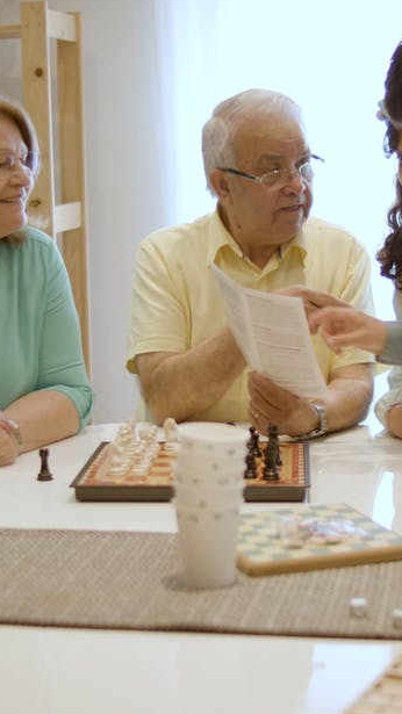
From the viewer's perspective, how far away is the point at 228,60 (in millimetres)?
4361

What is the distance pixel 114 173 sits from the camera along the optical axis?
4.57 metres

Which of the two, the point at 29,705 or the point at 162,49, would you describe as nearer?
the point at 29,705

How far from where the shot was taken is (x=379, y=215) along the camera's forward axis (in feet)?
14.2

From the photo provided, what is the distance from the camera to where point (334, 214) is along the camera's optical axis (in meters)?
4.36

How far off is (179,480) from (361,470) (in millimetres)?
782

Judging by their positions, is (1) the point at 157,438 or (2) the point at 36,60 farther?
(2) the point at 36,60

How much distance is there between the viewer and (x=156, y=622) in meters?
1.38

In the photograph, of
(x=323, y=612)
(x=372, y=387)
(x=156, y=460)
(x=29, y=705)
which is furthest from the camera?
(x=372, y=387)

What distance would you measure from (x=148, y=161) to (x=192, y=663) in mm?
3421

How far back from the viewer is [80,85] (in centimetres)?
436

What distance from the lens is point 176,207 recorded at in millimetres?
4485

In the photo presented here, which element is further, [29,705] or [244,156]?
[244,156]

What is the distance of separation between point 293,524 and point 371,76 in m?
2.95

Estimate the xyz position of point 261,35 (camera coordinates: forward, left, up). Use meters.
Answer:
(4.33, -0.22, 1.16)

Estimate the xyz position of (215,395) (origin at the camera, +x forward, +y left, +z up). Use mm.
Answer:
(2559, -31, -81)

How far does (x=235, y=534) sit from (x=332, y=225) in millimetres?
1446

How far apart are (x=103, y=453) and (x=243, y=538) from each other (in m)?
0.62

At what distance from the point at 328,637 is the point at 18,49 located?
144 inches

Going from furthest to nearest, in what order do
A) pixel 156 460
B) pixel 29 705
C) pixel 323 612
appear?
pixel 156 460
pixel 323 612
pixel 29 705

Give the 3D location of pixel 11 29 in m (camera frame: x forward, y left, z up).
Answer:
(4.09, 0.64, 1.11)

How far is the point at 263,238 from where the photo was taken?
2727 millimetres

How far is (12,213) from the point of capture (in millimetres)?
2607
